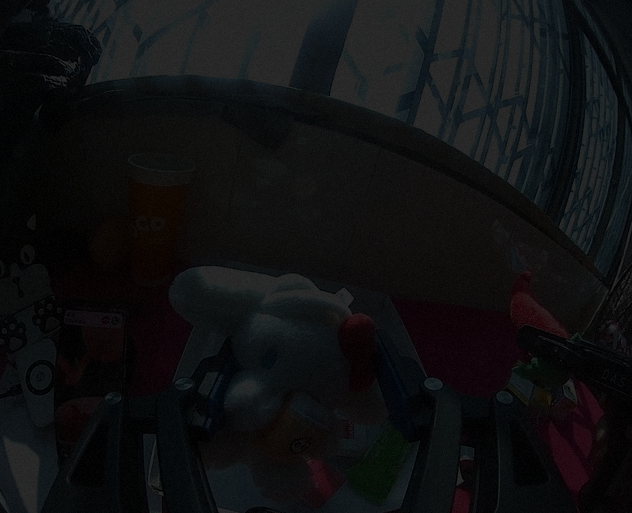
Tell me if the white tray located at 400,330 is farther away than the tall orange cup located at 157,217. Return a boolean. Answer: True
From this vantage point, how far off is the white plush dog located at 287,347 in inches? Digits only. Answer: 3.5
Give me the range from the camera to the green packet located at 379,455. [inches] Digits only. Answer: 6.9
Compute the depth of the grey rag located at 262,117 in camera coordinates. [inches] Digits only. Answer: 11.6
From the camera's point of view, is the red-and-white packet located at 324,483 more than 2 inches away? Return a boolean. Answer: True
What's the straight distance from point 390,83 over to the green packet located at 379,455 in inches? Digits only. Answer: 23.5
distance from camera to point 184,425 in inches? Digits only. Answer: 2.1
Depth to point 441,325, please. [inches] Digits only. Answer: 17.0
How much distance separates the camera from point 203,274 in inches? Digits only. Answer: 3.8
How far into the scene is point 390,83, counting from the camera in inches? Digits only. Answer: 16.8
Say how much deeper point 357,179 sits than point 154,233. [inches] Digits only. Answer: 4.2
